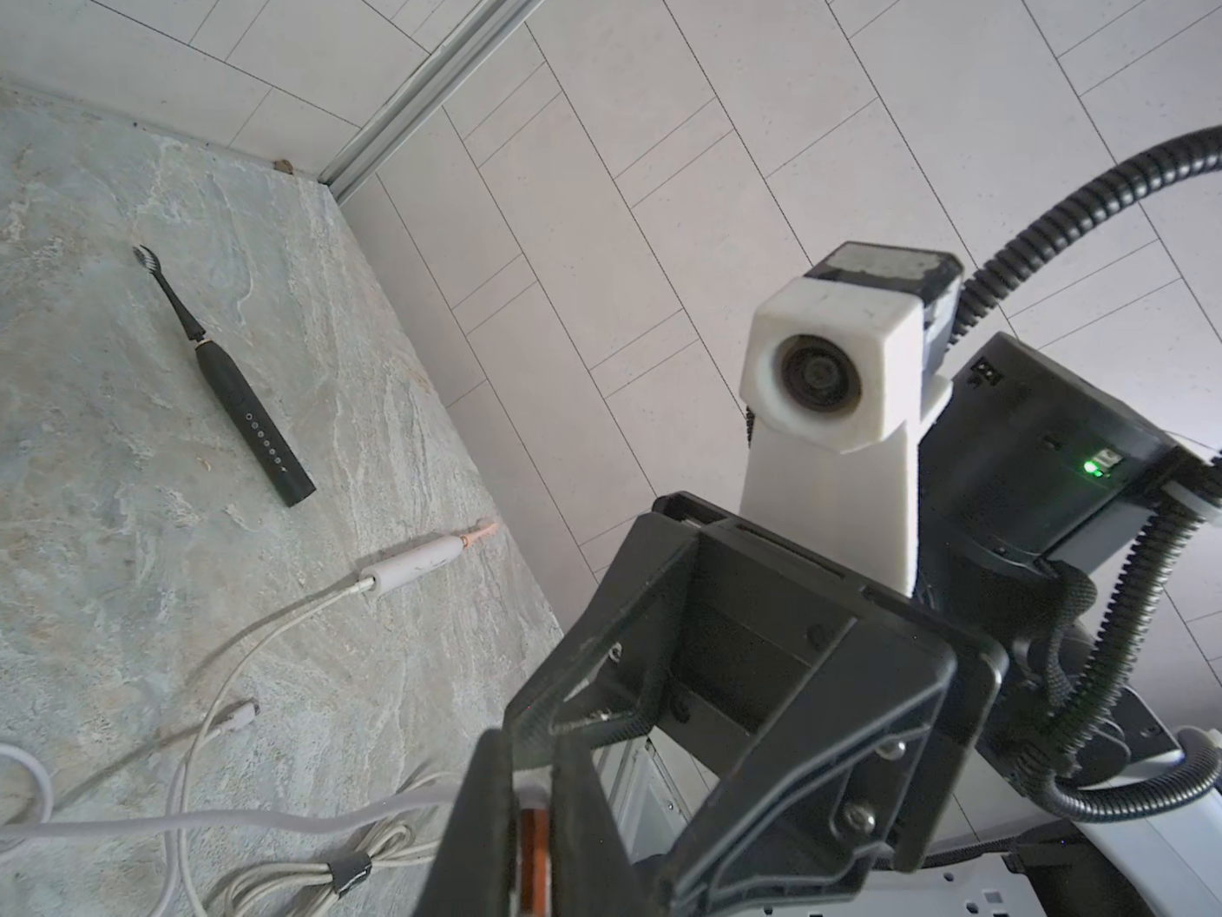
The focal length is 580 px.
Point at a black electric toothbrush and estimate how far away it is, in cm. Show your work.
Pixel: (240, 393)
Endpoints: (139, 246), (303, 499)
Span in the image = sqrt((303 - 139)^2 + (499 - 246)^2) = 302 px
Real span ≈ 22.2 cm
Distance from the camera = focal length * real span / span in the image = 580 * 22.2 / 302 = 42.6 cm
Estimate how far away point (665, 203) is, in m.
0.629
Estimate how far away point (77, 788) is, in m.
0.277
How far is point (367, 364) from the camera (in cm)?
61.5
